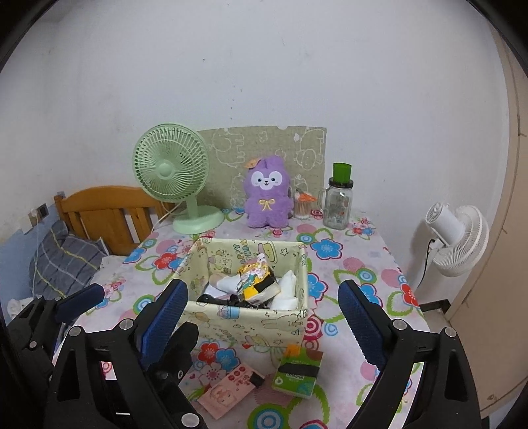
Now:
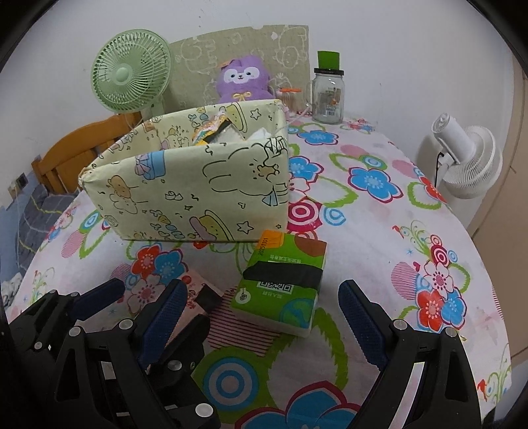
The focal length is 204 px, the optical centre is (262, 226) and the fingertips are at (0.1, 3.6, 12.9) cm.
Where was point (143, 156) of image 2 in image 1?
[224, 308]
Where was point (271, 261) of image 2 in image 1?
[293, 363]
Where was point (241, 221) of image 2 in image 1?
[276, 339]
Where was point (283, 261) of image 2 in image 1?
[299, 363]
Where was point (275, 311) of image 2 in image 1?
[294, 388]
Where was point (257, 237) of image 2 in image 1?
[283, 346]
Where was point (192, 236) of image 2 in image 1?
[243, 342]
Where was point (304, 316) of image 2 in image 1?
[309, 390]
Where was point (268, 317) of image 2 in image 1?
[290, 390]
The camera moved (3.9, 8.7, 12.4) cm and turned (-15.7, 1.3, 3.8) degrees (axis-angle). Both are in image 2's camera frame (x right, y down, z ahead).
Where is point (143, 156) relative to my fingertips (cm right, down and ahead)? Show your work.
Same point in image 1: (224, 308)
Lens distortion: too large to triangulate
Depth by eye ≈ 12.3 cm
Right of the camera ≈ -8.6 cm
Down from the camera ≈ -5.0 cm
From the fingertips = (right, down, depth) − fingertips = (-8.6, -5.0, 12.3) − (0.1, 3.6, 12.9) = (-8.7, -8.6, -0.6) cm
Between the fingers? no
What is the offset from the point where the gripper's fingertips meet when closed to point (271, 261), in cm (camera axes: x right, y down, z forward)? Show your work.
Same point in image 1: (293, 363)
Lens distortion: too large to triangulate
Depth by eye ≈ 14.5 cm
Right of the camera = (x − centre x) × depth / focal length = (271 − 262) × 14.5 / 204 = 0.6 cm
Down from the camera = (y − centre y) × depth / focal length = (261 − 226) × 14.5 / 204 = 2.5 cm
From the fingertips = (right, down, depth) − fingertips = (0.6, 2.5, 14.5) − (0.1, 3.6, 12.9) = (0.5, -1.1, 1.6) cm
Between the fingers? no
